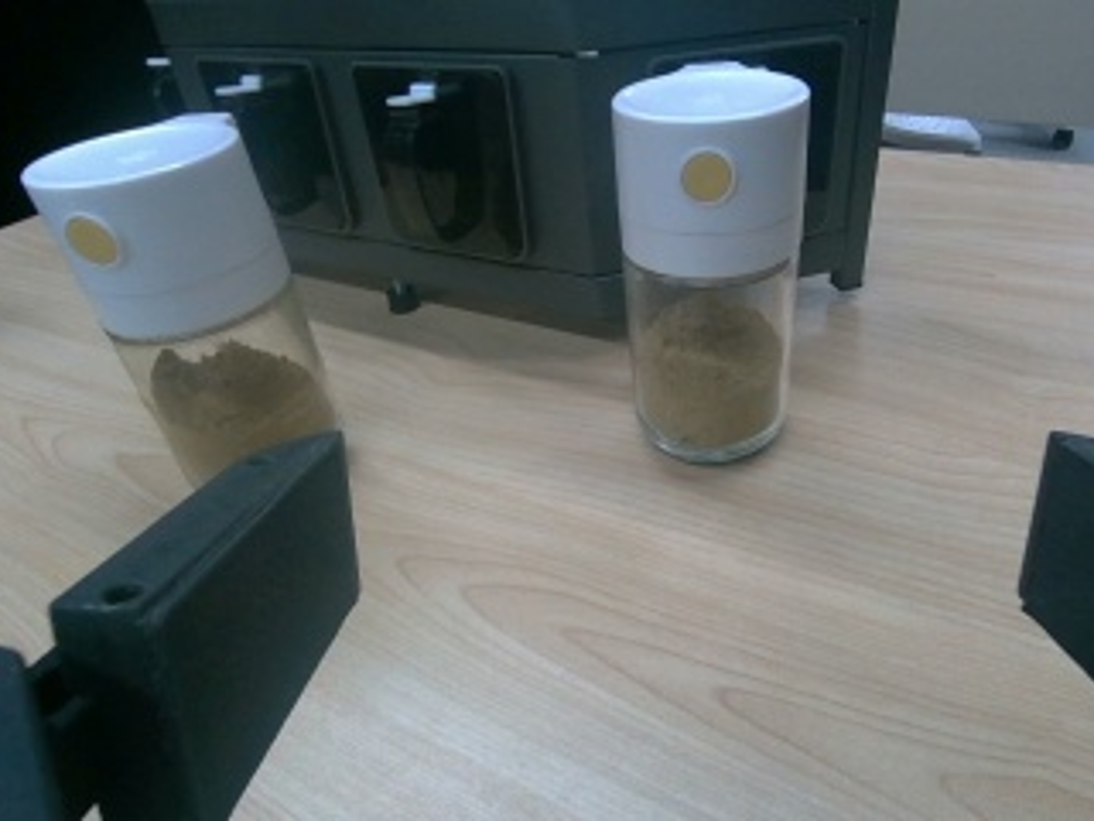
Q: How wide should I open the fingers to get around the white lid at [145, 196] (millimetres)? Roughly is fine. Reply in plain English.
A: It's about 55 millimetres across.
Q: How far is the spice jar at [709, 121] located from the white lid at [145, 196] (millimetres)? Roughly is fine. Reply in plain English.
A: Somewhere around 155 millimetres.
